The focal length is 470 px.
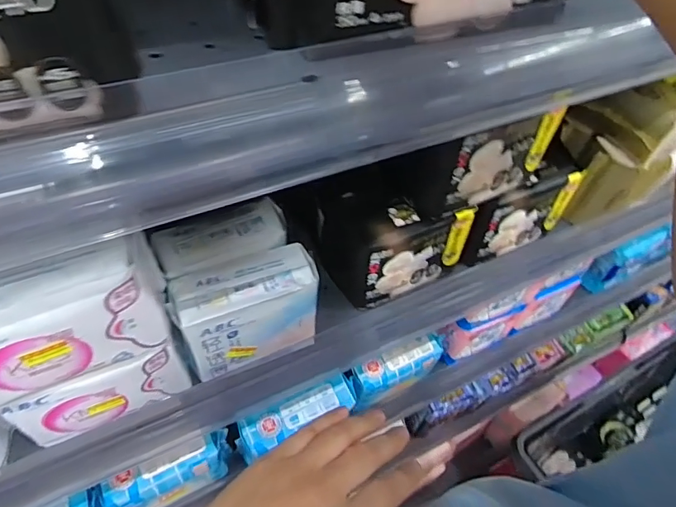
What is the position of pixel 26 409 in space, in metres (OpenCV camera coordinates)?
(-0.186, 0.093, 0.279)

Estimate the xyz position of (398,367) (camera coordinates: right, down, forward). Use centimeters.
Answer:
(7.0, 13.2, 53.8)

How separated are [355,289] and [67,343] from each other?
0.721 feet

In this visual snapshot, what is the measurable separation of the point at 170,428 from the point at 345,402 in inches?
7.04

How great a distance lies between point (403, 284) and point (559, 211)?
169 millimetres

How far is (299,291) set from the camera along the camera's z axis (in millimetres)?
330

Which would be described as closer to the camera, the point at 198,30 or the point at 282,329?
the point at 198,30

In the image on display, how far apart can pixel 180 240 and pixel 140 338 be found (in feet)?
0.297

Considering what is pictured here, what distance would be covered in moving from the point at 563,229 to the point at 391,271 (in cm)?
22.9

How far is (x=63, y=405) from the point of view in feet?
0.971

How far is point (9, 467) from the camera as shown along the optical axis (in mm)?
319

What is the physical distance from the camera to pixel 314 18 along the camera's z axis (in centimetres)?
20.5

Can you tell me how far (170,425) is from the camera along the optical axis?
434mm

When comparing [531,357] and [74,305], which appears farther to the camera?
[531,357]

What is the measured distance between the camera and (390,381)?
0.536 metres

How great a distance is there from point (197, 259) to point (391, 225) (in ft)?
0.479

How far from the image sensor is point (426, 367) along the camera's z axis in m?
0.553

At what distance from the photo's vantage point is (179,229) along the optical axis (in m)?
0.351

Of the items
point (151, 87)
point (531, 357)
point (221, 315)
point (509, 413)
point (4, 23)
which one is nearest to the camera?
point (4, 23)

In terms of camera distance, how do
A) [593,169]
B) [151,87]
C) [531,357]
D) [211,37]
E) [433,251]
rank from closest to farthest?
[151,87], [211,37], [433,251], [593,169], [531,357]

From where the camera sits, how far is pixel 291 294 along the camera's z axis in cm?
32.7

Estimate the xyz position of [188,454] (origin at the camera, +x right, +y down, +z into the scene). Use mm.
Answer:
(-150, 201, 465)

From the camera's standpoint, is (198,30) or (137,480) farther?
(137,480)
